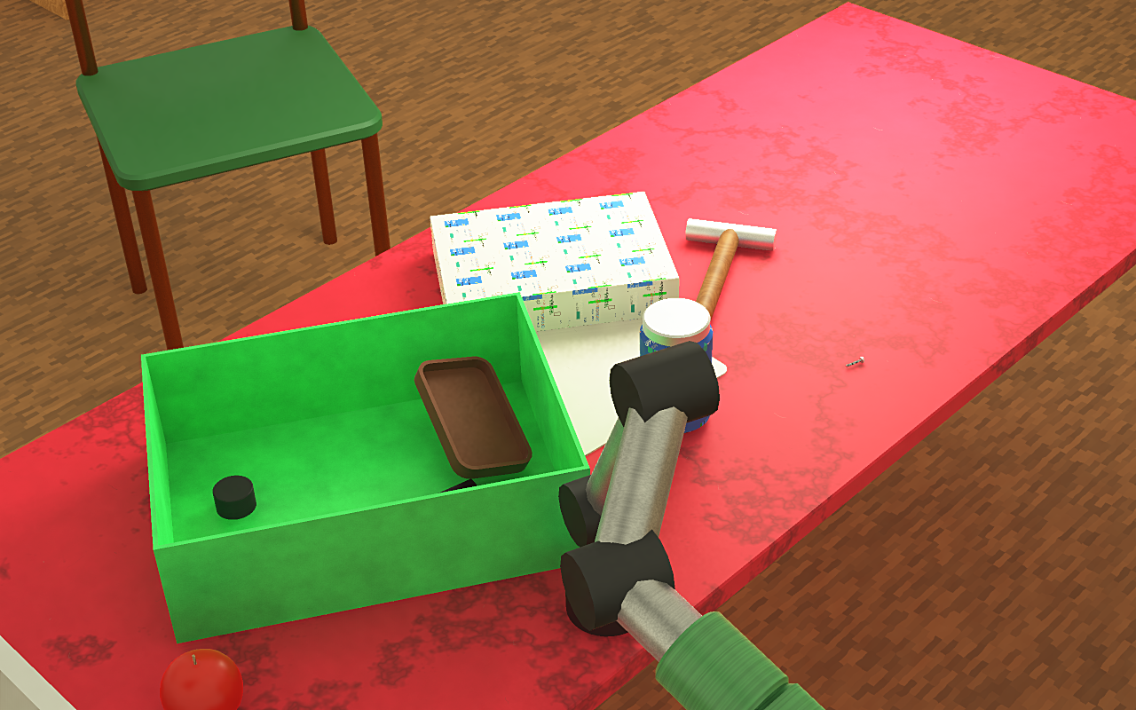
Find the depth of point (x=387, y=388). Use metres. Number only.

1.78

In this picture, how far from the camera is the tray seen at (x=472, y=417)? Use metres. Number only.

1.70

The box seen at (x=558, y=258) from the hammer seen at (x=724, y=252), distance? Use metres. Number only.

0.21

How far off is the hammer seen at (x=724, y=252) from whoever took this picture? Use metres. Number only.

1.97

distance camera the cylinder seen at (x=234, y=497)
Use metres. Number only.

1.64

Which has the larger depth value, the box seen at (x=558, y=258) or point (x=958, y=556)?

point (x=958, y=556)

Which object has the greater depth, point (x=73, y=427) or point (x=421, y=84)?

point (x=421, y=84)

